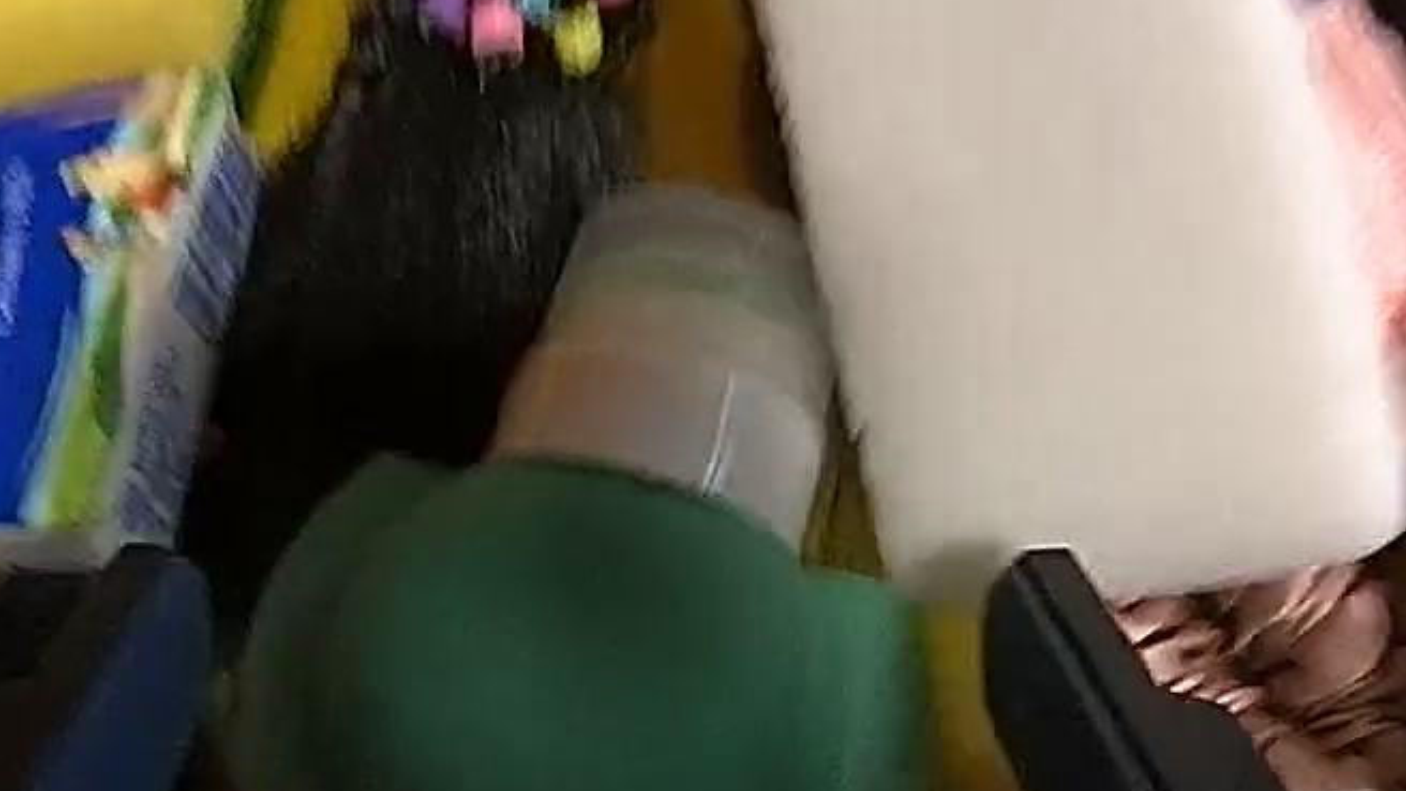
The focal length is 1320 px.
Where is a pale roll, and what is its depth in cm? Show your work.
Pixel: (689, 346)
Endpoints: (549, 307), (829, 393)
Apparent span = sqrt((829 - 549)^2 + (393 - 307)^2) = 293 px
Physical span: about 3.3 cm
Depth = focal length * physical span / apparent span = 1320 * 3.3 / 293 = 14.9 cm
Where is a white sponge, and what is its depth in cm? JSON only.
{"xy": [1053, 88], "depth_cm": 12.4}
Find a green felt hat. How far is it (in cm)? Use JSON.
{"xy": [581, 774], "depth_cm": 11.8}
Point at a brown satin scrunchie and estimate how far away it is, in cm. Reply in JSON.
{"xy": [1289, 646], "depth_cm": 13.0}
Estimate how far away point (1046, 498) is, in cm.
12.6
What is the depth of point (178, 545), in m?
0.165
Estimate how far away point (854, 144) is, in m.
0.139
